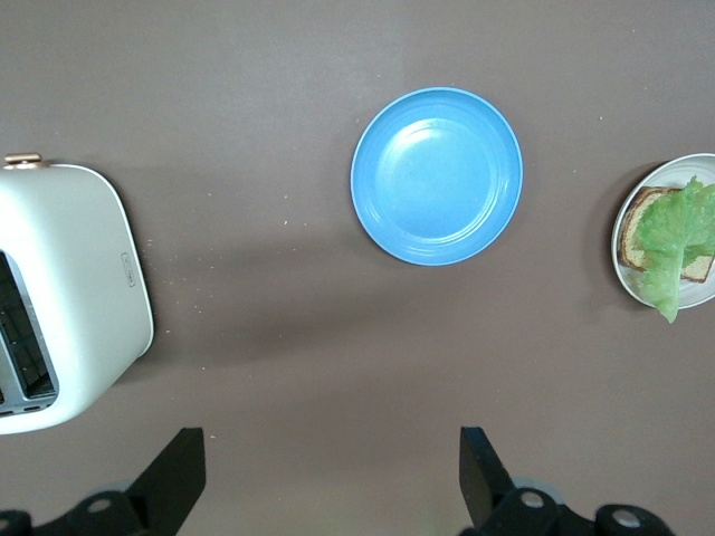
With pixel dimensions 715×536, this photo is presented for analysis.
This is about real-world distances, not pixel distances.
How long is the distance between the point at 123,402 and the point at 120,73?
391 millimetres

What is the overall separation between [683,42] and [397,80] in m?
0.34

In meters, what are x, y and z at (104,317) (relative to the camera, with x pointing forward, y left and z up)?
(0.402, 0.240, -0.042)

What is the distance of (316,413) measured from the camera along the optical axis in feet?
1.89

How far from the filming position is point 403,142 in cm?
48.8

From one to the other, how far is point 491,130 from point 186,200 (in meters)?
0.35

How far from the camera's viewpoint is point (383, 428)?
0.59 metres

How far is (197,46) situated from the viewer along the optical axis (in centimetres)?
45.2

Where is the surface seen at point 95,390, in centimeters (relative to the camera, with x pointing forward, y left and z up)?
(39.0, 24.1, -10.7)

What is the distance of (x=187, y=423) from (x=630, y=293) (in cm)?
59.7

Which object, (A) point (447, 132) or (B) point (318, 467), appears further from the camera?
(B) point (318, 467)

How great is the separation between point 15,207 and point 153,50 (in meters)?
0.22

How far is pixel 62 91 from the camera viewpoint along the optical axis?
0.45 meters

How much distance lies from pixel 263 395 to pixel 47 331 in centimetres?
27.2

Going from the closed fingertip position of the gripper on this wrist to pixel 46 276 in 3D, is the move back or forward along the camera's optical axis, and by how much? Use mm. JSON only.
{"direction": "forward", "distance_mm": 180}

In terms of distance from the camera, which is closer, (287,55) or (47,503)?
(287,55)

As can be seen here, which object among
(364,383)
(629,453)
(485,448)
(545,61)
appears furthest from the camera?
(629,453)

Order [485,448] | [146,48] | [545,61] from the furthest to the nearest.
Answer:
1. [545,61]
2. [146,48]
3. [485,448]

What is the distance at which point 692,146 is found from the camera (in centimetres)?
53.0

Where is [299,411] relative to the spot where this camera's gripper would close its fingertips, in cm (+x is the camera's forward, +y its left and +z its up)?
(41.0, 7.1, -12.2)

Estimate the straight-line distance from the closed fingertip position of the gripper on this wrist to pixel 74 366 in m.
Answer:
0.31

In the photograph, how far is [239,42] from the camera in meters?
0.46

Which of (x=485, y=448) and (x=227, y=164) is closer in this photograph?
(x=485, y=448)

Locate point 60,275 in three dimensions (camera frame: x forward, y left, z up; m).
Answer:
(0.354, 0.247, -0.002)

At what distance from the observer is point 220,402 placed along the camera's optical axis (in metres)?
0.56

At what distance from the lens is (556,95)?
19.64 inches

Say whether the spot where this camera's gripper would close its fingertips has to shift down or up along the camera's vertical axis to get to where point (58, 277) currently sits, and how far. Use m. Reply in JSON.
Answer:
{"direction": "up", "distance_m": 0.058}
